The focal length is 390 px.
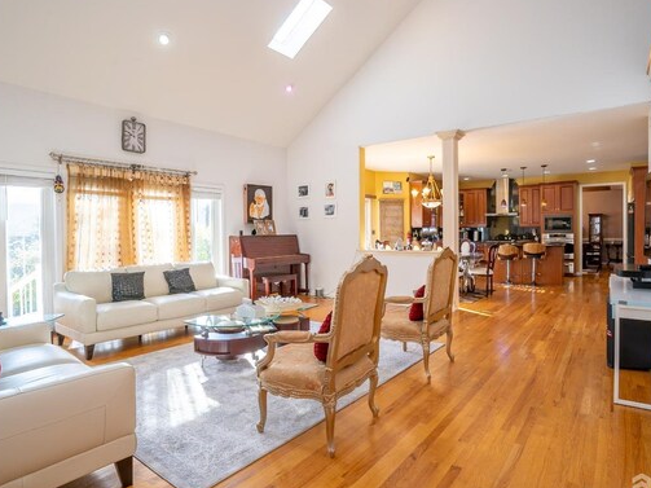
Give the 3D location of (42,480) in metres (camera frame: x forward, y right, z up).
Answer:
(1.78, -1.20, -1.01)

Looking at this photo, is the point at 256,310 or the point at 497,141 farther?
the point at 497,141

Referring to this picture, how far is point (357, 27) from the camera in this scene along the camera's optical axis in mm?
5858

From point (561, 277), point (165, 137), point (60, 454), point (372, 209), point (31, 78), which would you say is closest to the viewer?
point (60, 454)

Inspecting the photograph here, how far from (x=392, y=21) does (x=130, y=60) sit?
3837mm

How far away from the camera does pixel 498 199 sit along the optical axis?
10799mm

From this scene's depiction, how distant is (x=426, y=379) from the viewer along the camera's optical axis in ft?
10.6

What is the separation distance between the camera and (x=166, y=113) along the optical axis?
19.1 feet

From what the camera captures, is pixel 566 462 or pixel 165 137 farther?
pixel 165 137

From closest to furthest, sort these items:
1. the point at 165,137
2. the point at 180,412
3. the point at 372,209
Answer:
the point at 180,412, the point at 165,137, the point at 372,209

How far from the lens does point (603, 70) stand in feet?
14.6

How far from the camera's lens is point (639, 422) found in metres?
2.41

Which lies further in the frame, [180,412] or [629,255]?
[629,255]

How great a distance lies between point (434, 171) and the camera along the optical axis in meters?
9.73

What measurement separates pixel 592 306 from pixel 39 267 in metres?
7.71

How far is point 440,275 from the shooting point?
11.1 ft

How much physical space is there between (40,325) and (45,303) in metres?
2.21

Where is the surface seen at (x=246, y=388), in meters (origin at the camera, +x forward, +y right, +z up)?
(3.15, -0.61, -1.15)

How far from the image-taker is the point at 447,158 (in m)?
5.67

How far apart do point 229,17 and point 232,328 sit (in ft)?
12.7

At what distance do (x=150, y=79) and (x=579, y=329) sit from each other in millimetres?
6301

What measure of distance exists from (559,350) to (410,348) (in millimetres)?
1524

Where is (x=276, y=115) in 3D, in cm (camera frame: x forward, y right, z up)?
(686, -84, 224)
